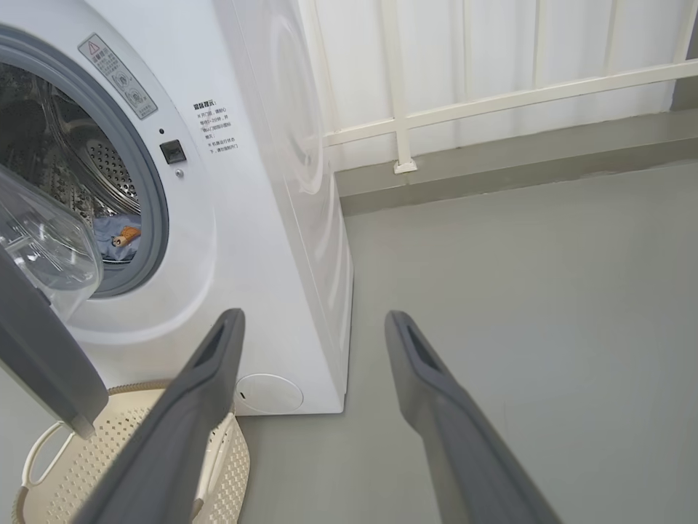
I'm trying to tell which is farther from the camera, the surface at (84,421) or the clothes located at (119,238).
clothes located at (119,238)
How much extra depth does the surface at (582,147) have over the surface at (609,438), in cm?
58.4
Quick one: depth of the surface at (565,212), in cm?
92.8
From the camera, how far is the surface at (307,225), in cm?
45.6
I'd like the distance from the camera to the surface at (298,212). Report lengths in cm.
42.1
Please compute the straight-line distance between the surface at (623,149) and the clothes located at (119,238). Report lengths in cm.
121.7
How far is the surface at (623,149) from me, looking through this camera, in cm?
101.3
